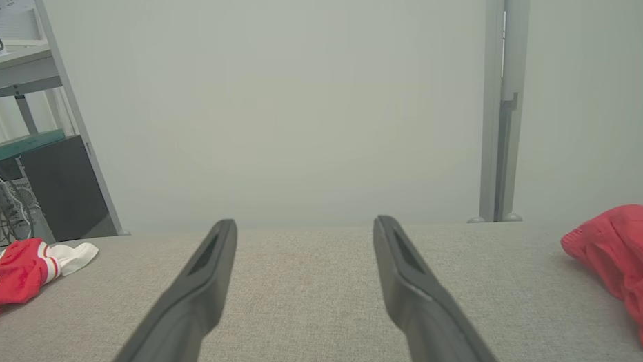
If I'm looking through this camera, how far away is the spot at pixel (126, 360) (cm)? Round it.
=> 6
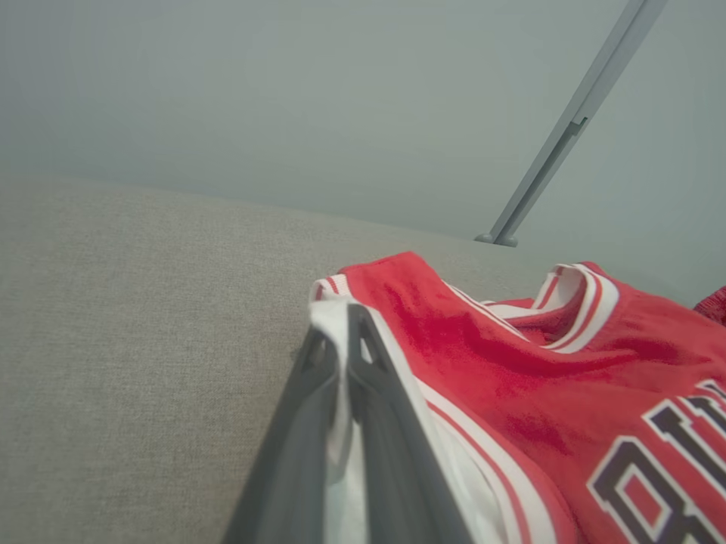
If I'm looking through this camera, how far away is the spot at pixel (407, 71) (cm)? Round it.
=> 56
